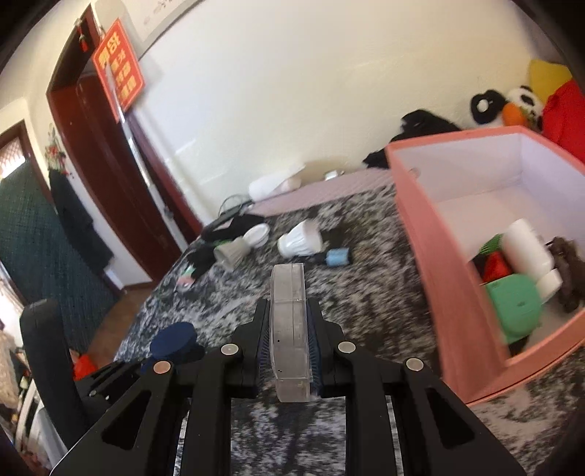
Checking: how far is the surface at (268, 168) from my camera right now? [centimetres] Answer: About 78.4 centimetres.
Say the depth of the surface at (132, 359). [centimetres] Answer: Around 37.3 centimetres.
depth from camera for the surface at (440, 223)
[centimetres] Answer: 15.2 centimetres from the camera.
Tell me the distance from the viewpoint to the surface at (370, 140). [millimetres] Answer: About 626 millimetres from the camera.
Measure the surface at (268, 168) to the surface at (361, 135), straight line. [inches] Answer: I get 13.8 inches.
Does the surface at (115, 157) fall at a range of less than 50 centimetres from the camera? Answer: no
